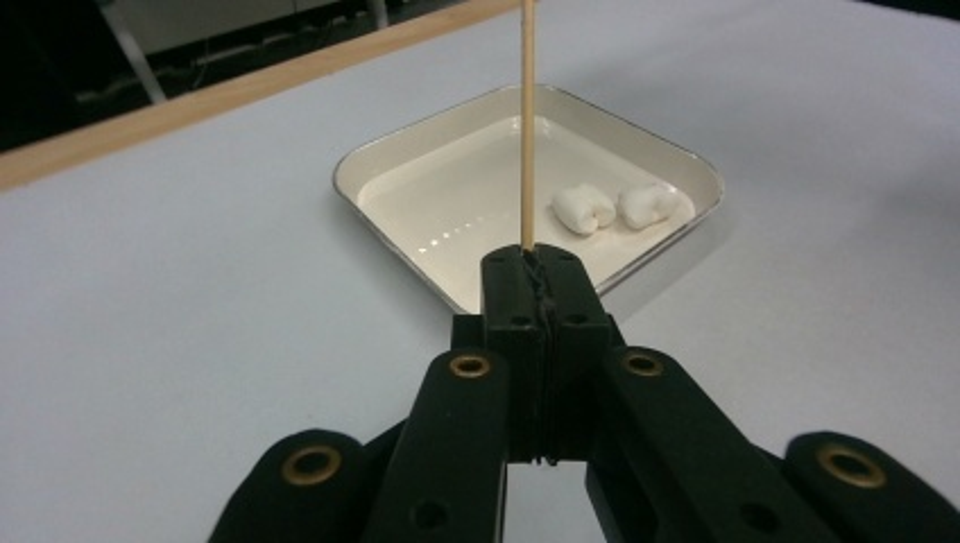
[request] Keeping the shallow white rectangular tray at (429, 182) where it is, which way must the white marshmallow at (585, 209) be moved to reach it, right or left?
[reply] Left
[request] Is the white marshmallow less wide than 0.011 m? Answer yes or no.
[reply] No
